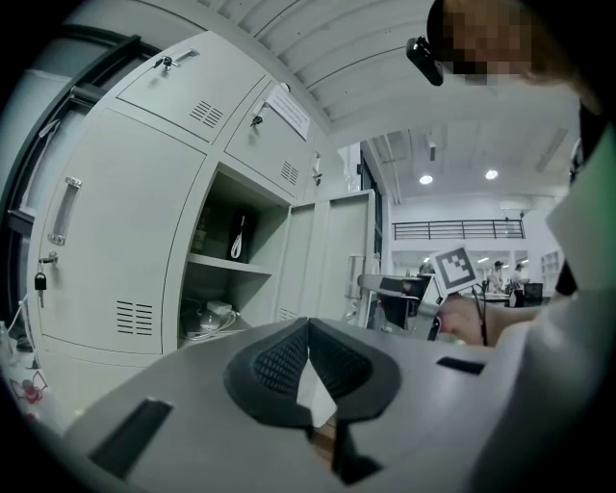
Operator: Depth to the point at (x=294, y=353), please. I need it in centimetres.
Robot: The depth is 8.3 cm.
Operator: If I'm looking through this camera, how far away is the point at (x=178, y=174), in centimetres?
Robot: Its depth is about 20.9 cm.
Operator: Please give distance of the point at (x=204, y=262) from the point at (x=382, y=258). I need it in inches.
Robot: Around 222.7 in.
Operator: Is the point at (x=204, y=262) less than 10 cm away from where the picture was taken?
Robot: no
